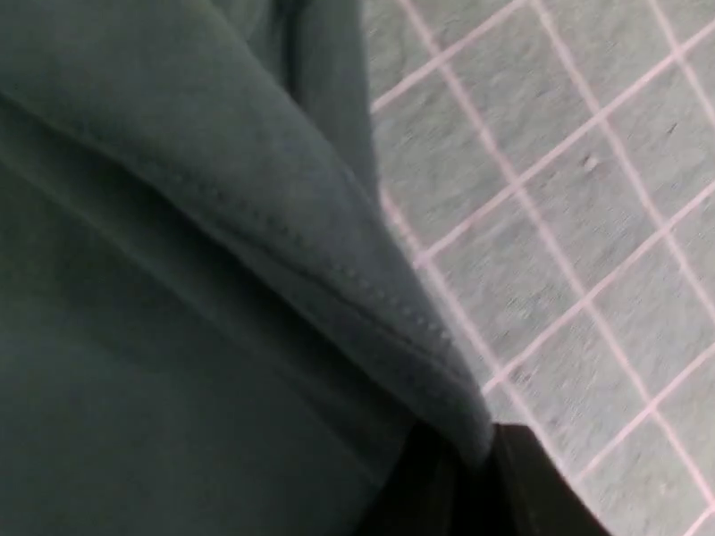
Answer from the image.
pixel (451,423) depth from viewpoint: 116mm.
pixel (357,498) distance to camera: 202mm.
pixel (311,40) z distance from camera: 241mm.
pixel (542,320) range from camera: 270mm.
